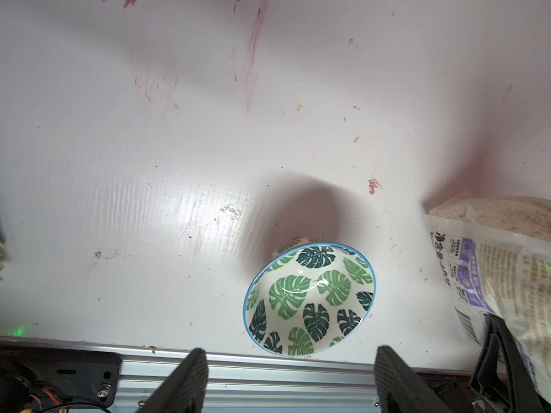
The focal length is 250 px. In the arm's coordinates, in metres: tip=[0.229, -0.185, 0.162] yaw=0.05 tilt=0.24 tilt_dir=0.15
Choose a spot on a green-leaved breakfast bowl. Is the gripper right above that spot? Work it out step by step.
Green-leaved breakfast bowl: at (309, 297)
Going straight down, the gripper lands at: (251, 205)
Error right in the image ≈ 0.056 m
Error up in the image ≈ -0.102 m
Image right, in the arm's axes = (cos(yaw), sin(yaw)) = (cos(0.05), sin(0.05)) = (0.999, 0.050)
Image up, in the arm's axes = (-sin(yaw), cos(yaw)) = (-0.050, 0.999)
Move = error right × image right + error up × image up = 0.056 × (0.999, 0.050) + (-0.102) × (-0.050, 0.999) = (0.061, -0.099) m
New position = tip + move = (0.229, -0.185) + (0.061, -0.099) = (0.290, -0.284) m
Distance to move = √(0.061² + (-0.099)²) = 0.116 m
Lined up (within 0.02 m)? 0.116 ≥ 0.02, so no
